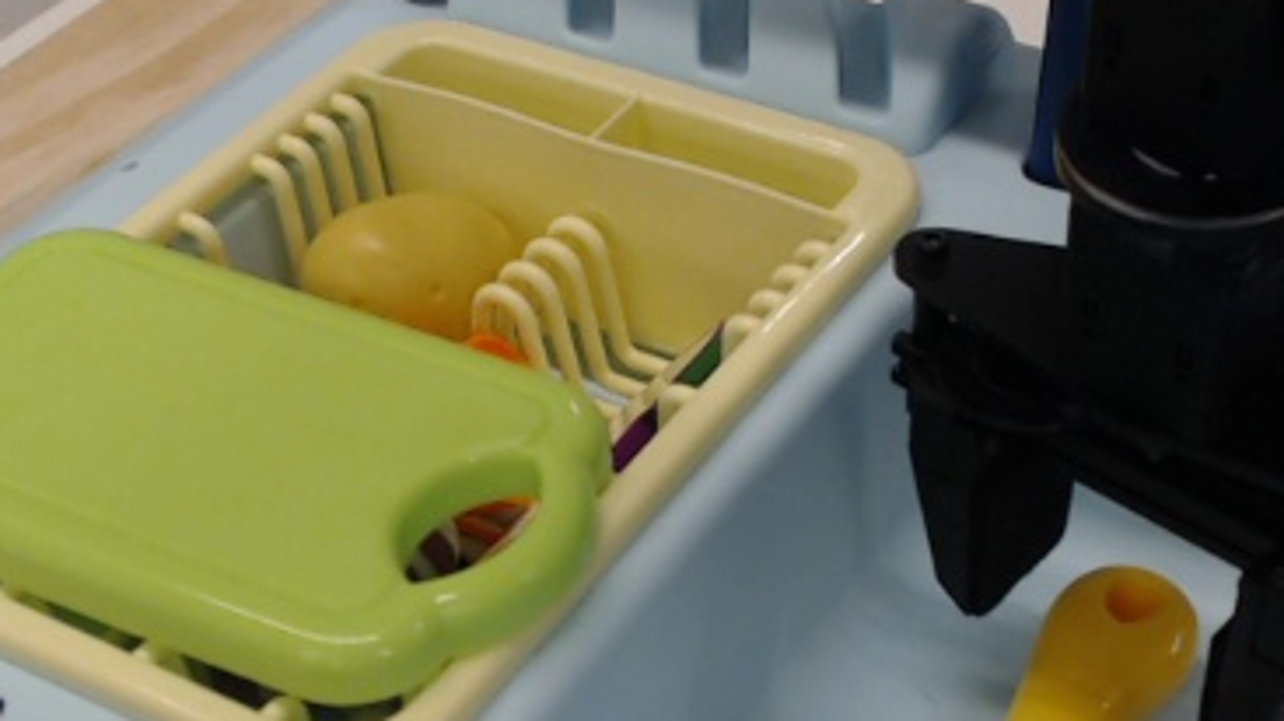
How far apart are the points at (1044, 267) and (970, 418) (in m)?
0.026
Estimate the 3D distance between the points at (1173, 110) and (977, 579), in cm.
11.3
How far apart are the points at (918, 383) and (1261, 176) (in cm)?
8.1
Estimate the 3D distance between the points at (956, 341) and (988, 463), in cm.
2.1
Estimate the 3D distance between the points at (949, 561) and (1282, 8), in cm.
13.4
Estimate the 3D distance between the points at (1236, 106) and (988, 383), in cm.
8.5
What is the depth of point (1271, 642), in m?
0.322
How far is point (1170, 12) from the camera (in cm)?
26.6
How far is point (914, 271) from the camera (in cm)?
34.1
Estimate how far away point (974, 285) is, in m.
0.337
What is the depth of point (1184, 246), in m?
0.289
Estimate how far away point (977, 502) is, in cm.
35.6
